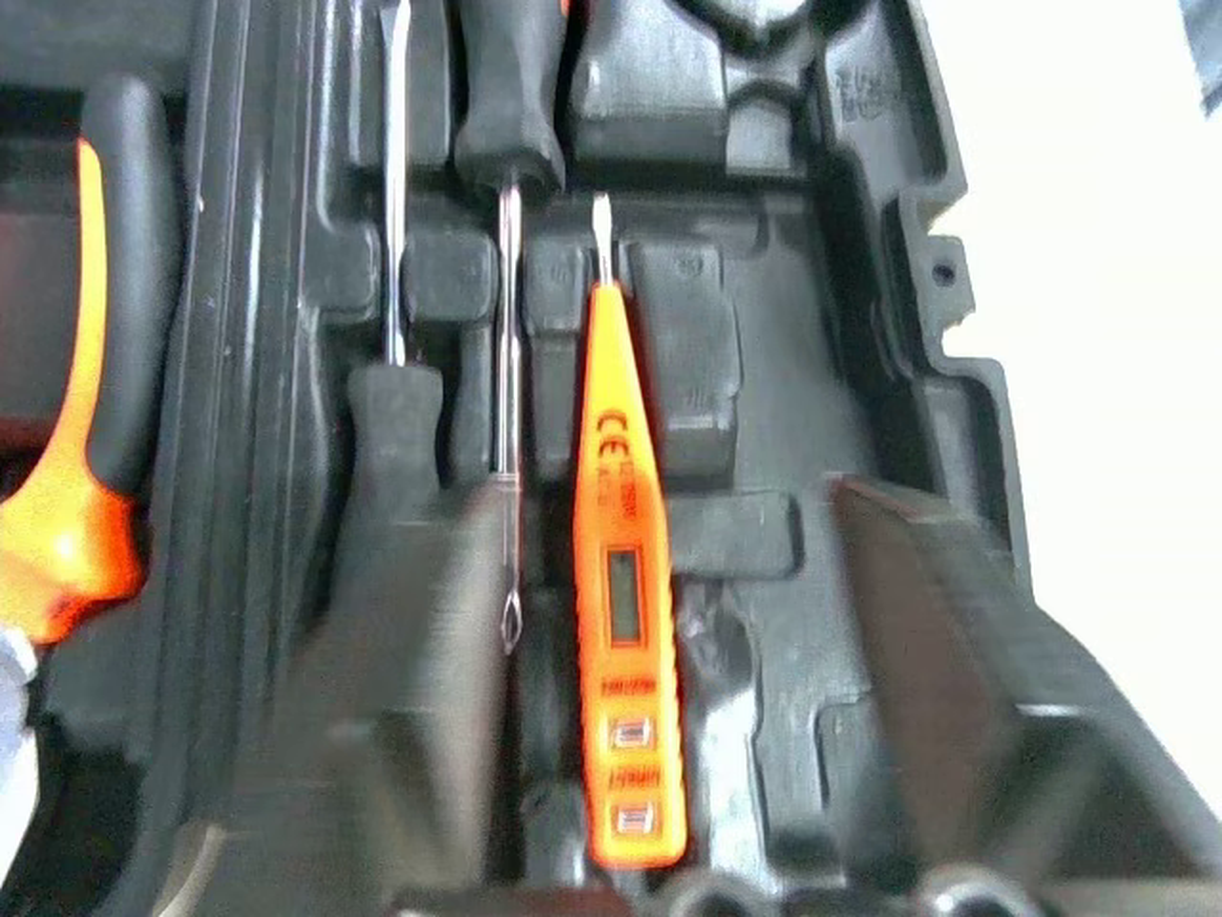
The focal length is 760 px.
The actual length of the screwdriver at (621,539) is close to 13.2 cm.
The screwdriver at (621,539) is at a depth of 13.6 cm.
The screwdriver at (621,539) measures 1.7 cm across.
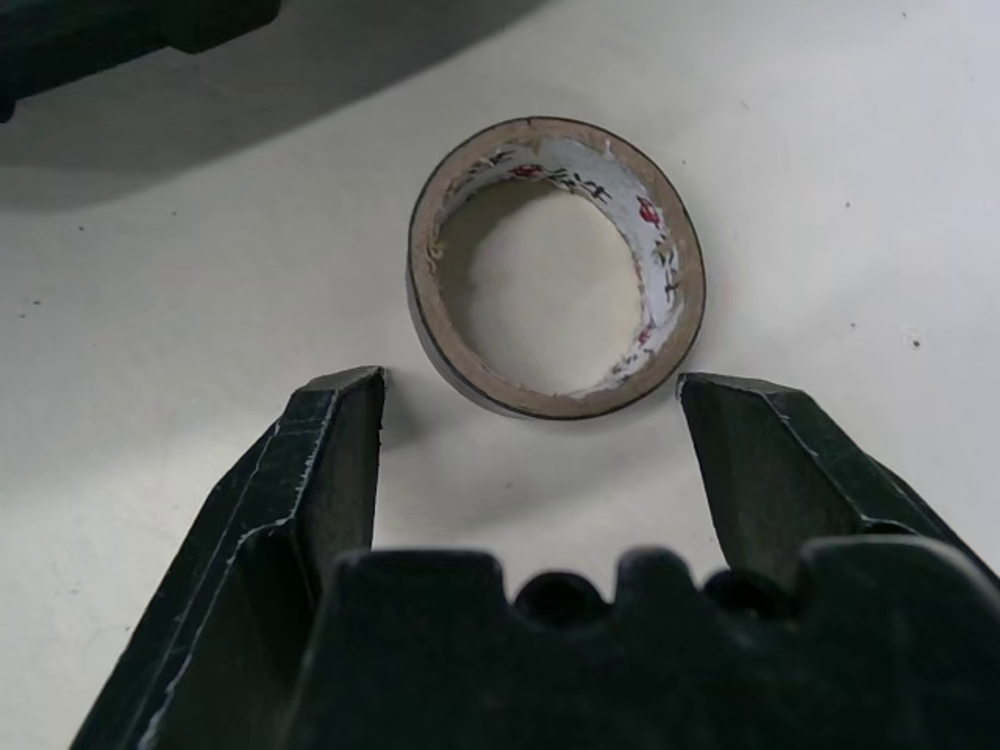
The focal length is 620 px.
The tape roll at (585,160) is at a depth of 11.1 cm.
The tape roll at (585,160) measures 5.0 cm across.
